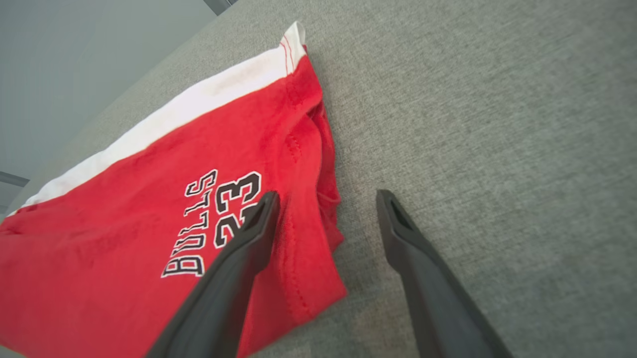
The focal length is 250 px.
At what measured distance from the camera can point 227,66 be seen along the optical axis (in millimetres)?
189

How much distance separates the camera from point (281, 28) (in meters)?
0.178

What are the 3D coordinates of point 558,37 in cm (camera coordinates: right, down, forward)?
(9.8, -5.7, 9.5)

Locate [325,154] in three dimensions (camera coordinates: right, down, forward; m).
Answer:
(0.003, -0.010, 0.113)

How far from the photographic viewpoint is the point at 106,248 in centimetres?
15.3

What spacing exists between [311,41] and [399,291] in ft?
0.492

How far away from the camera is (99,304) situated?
0.137 m

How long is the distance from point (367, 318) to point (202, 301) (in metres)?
0.060

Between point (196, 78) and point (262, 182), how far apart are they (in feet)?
0.482

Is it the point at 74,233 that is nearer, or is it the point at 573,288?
the point at 573,288

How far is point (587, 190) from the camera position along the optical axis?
0.077 meters

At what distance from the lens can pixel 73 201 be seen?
19.2 centimetres

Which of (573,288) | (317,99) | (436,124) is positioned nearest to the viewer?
(573,288)

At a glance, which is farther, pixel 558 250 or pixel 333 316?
pixel 333 316

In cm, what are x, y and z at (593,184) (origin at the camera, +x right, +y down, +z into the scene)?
(9.1, 0.2, 7.6)

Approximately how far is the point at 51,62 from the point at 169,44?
27.8cm

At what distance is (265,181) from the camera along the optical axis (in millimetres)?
117

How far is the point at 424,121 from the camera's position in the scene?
0.106 m

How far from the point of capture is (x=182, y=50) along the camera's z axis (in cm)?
25.8

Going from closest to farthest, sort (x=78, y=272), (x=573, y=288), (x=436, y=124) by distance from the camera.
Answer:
(x=573, y=288), (x=436, y=124), (x=78, y=272)

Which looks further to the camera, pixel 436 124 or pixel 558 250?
pixel 436 124

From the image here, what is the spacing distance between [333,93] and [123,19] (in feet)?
2.067

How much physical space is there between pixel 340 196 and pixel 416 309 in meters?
0.053
